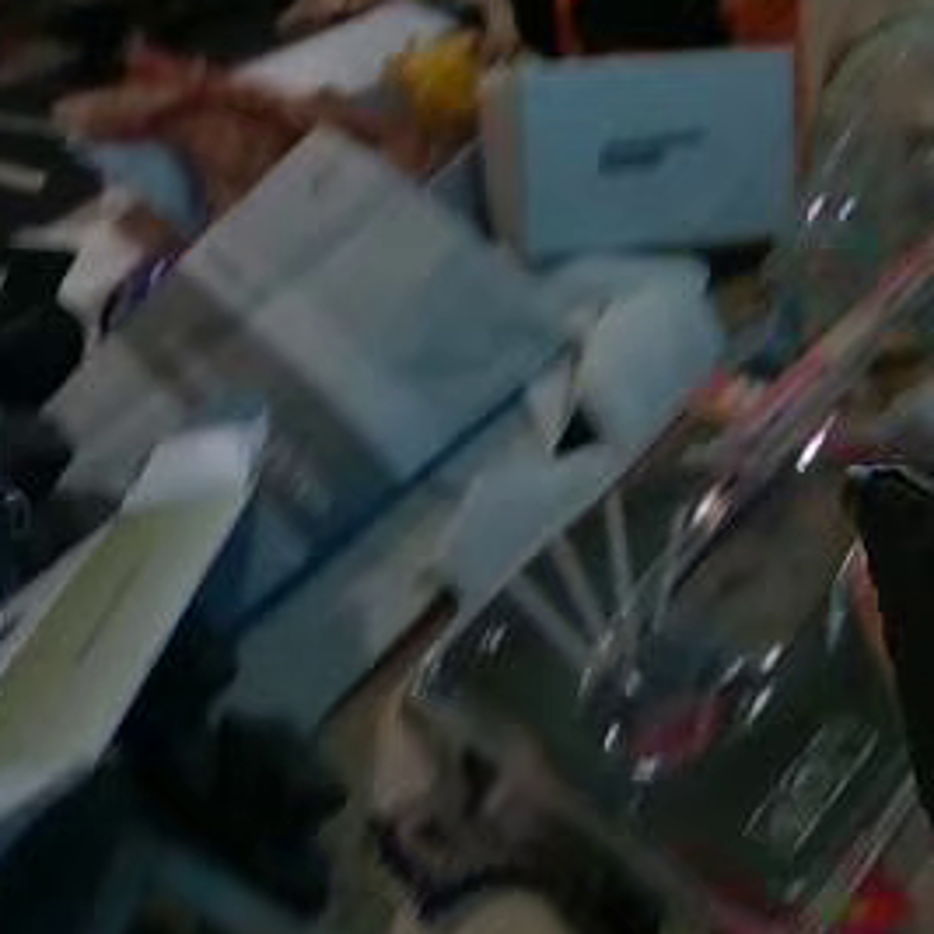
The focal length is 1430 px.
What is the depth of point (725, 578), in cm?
36.4
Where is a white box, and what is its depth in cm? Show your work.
Position in the image: (648, 148)
Opposite edges: (484, 166), (791, 142)
Size in pixels = √((791 - 484)² + (166 - 142)²) = 308 px
Actual size ≈ 11.2 cm
Depth = focal length · actual size / size in pixels = 1430 · 11.2 / 308 = 52.0 cm
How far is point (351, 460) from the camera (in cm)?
44.5
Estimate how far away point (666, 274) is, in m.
0.49
